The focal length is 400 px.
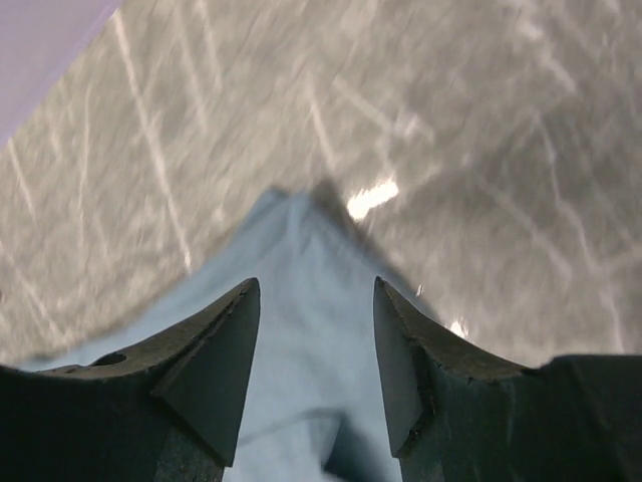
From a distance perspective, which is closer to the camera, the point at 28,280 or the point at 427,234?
the point at 427,234

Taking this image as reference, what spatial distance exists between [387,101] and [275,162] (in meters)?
0.07

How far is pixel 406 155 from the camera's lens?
0.594 feet

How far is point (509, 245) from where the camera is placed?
0.17 m

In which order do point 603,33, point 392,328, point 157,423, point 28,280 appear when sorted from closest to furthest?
point 157,423 < point 392,328 < point 603,33 < point 28,280

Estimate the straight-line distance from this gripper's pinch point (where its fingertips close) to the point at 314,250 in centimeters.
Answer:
6.5

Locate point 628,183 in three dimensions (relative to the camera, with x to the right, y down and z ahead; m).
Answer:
(0.115, -0.021, 0.150)

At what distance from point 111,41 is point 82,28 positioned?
18 mm

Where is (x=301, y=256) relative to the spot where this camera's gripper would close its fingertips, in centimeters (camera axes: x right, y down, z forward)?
(-1.0, -0.9, 6.8)

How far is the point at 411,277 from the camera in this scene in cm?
19.5

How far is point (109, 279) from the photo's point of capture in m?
0.29

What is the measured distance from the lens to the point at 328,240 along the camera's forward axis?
0.21 m

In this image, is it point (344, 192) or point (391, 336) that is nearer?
point (391, 336)

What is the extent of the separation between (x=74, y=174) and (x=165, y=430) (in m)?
0.27

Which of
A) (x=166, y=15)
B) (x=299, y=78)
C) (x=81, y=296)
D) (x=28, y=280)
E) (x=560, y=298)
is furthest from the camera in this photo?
(x=28, y=280)

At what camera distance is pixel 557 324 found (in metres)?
0.17

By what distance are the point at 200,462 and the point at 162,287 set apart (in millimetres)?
206

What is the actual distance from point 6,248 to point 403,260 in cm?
34.6

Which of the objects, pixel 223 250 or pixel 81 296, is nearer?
pixel 223 250

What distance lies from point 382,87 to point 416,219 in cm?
6.2

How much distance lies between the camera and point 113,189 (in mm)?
264

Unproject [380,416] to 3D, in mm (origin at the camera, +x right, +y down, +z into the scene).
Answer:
(29, 100, 223)

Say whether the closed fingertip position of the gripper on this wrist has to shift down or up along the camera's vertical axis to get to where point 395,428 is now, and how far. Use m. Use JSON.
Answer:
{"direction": "down", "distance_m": 0.028}

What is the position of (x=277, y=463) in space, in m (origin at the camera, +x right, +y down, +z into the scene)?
(-0.035, 0.153, 0.267)

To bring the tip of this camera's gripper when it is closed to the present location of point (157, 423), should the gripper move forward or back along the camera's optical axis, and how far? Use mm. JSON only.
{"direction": "back", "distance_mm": 86}

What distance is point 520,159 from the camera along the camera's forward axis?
0.16 meters

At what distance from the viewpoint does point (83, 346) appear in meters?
0.33
